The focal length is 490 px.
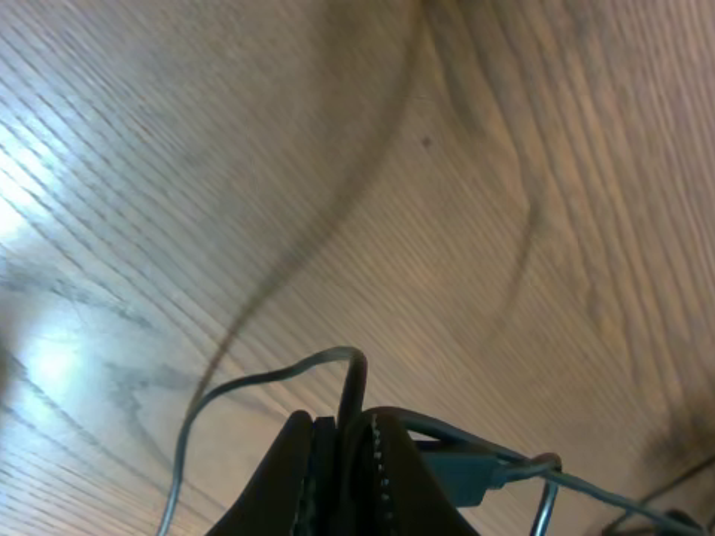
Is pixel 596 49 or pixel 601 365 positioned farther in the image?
pixel 601 365

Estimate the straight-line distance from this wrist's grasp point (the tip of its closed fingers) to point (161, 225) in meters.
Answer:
0.16

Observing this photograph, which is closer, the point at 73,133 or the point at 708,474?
the point at 73,133

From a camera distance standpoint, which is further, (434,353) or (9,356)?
(434,353)

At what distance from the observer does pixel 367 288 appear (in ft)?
0.86

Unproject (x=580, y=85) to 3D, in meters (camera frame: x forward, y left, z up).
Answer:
(0.250, -0.114, 0.093)

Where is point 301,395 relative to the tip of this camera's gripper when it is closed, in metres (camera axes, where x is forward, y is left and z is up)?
(0.187, 0.029, -0.041)

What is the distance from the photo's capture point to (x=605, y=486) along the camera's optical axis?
416 millimetres

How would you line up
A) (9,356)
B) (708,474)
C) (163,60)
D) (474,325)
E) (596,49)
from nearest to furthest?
1. (163,60)
2. (9,356)
3. (596,49)
4. (474,325)
5. (708,474)

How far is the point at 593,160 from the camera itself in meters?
0.27

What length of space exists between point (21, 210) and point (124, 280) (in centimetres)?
5.1

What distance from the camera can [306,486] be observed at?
0.07 metres

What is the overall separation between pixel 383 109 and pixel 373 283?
9.1 centimetres

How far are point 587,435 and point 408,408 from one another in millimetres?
166

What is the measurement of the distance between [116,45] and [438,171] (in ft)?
0.50

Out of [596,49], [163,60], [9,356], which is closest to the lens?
[163,60]

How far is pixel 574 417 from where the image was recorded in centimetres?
36.4

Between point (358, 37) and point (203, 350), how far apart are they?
0.17 meters

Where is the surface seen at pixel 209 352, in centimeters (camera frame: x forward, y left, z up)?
(25.3, 7.8, -4.4)

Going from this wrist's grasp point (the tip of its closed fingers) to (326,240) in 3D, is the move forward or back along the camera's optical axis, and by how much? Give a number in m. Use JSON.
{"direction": "forward", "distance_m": 0.150}

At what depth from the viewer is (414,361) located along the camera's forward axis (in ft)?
0.97

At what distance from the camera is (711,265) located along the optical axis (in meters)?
0.34

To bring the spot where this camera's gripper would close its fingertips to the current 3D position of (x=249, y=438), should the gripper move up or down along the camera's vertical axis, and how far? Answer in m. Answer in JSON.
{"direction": "down", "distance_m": 0.067}

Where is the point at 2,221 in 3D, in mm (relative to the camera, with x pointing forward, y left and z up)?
(198, 150, 20)

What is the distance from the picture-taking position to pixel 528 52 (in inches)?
9.21

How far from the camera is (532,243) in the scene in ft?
0.93

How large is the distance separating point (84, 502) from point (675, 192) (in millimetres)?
397
